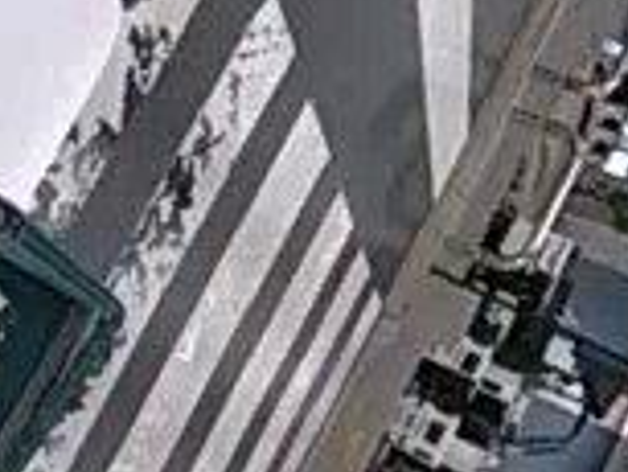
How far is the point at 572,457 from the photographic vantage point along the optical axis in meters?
14.261

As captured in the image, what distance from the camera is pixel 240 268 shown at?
11.214ft

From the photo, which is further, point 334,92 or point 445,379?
point 445,379

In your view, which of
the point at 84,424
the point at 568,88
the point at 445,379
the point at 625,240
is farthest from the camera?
the point at 625,240

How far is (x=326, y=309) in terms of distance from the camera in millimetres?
4960

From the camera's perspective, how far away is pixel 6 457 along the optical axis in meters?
0.386

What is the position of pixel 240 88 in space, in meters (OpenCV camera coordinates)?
(-0.232, -0.450, 2.735)

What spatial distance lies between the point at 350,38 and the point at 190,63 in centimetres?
122.5

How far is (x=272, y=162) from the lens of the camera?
10.677ft

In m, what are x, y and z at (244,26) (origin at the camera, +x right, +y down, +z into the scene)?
(-0.207, -0.601, 2.579)

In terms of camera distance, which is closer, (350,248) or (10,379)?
(10,379)

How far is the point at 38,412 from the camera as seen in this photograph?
39.1 centimetres

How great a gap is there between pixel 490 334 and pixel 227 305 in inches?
242.09

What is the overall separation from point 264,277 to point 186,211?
104.4cm

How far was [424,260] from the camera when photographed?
6.630 m

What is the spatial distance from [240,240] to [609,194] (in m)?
12.720

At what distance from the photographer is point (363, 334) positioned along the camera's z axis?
627.4 cm

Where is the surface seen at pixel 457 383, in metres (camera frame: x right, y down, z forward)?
(1.372, 1.475, 9.253)

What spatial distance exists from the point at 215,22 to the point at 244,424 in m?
2.522

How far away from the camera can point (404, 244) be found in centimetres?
621.2

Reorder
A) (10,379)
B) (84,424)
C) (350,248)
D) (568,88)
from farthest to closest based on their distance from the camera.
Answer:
(568,88), (350,248), (84,424), (10,379)

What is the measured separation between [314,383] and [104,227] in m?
3.360

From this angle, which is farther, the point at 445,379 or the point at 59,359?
the point at 445,379
